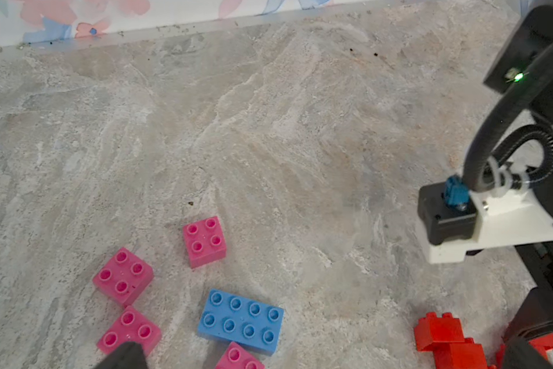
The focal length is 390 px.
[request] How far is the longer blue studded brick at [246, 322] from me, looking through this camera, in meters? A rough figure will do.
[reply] 0.31 meters
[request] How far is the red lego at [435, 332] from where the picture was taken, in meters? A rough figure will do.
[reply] 0.34 meters
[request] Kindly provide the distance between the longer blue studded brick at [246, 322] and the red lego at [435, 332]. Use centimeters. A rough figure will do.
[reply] 16 centimeters
